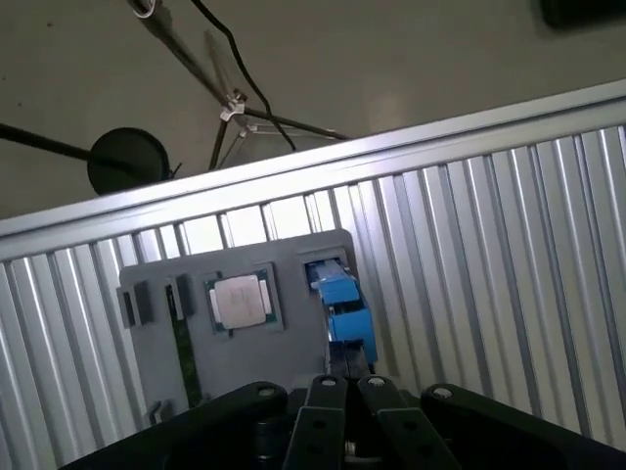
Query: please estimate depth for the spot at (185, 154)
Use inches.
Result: 46.2
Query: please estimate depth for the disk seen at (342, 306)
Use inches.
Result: 7.0
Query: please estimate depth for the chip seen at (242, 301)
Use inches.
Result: 12.7
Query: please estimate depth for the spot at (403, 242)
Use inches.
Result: 13.3
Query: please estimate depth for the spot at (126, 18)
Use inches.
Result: 45.1
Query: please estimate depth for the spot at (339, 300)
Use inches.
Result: 7.0
